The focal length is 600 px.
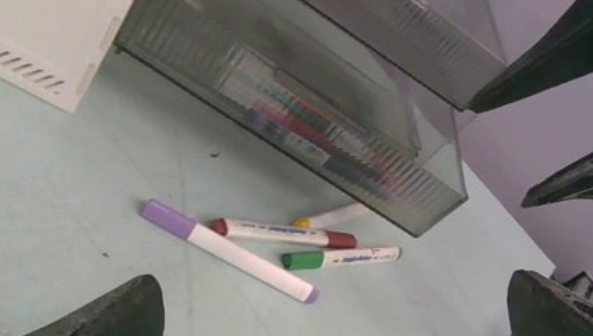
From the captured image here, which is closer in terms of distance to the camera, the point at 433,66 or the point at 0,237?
the point at 0,237

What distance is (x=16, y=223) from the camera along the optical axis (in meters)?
0.308

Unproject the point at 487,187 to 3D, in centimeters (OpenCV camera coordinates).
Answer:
(24.4, 2.5, 74.9)

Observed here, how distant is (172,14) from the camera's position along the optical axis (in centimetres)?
34.3

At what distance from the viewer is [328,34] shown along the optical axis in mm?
452

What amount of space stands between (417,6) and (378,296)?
0.698ft

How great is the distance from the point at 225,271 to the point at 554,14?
0.507 m

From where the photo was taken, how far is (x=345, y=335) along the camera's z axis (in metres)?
0.390

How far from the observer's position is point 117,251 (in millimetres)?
333

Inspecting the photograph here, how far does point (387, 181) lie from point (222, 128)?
14.1cm

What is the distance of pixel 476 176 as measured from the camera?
2.472 ft

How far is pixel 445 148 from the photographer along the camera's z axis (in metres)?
0.496

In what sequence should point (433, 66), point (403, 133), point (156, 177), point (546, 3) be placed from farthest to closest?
point (546, 3), point (403, 133), point (433, 66), point (156, 177)

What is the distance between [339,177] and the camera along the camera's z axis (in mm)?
399

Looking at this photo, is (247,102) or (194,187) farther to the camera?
(194,187)

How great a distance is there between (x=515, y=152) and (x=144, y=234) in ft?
1.706

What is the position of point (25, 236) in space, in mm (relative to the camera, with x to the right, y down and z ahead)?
(-134, 35, 306)

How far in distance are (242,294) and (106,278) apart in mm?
83

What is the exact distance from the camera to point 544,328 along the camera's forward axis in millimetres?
117

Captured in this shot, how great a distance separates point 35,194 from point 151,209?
0.062 meters

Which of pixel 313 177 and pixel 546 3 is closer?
pixel 313 177

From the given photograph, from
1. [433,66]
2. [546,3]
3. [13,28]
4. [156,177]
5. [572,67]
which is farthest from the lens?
[546,3]

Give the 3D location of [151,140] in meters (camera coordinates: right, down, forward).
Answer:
(-0.096, -0.018, 0.410)
